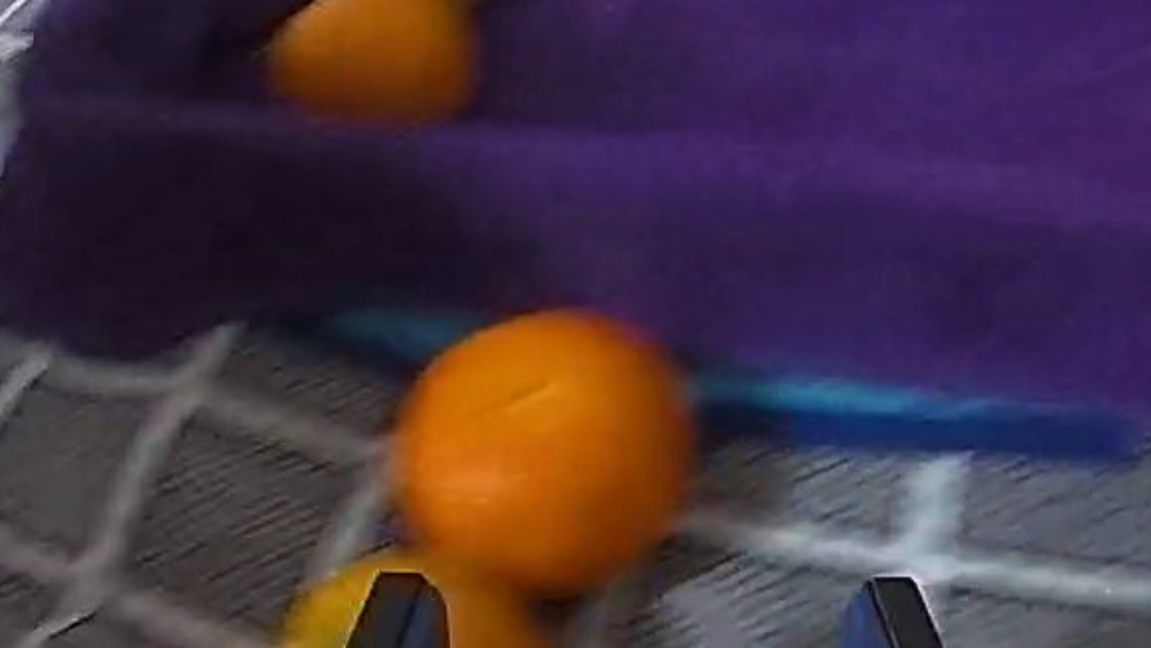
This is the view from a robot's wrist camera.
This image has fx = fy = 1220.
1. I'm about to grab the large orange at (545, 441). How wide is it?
4.1 cm
